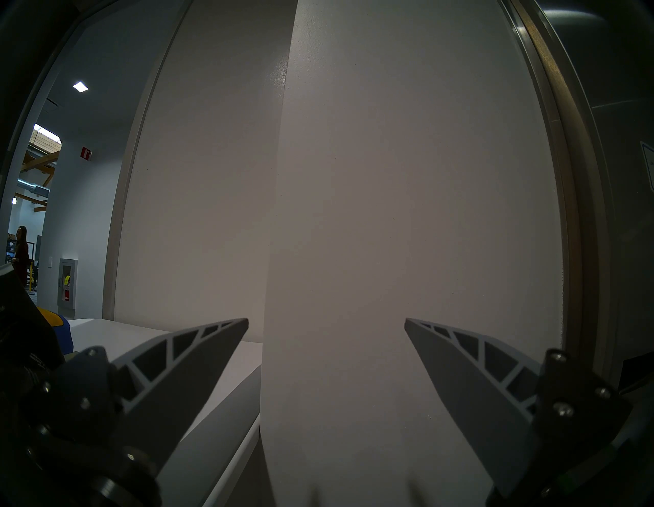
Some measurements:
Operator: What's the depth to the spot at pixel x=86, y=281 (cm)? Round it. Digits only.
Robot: 217
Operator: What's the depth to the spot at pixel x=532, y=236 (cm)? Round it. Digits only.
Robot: 21
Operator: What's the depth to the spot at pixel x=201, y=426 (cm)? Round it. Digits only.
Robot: 17
